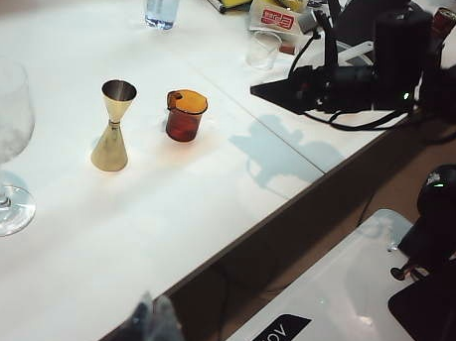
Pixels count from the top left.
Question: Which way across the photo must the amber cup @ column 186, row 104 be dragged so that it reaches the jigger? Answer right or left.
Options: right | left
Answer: left

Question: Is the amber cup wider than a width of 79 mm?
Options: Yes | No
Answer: No

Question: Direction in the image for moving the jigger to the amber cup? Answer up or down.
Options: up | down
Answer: up

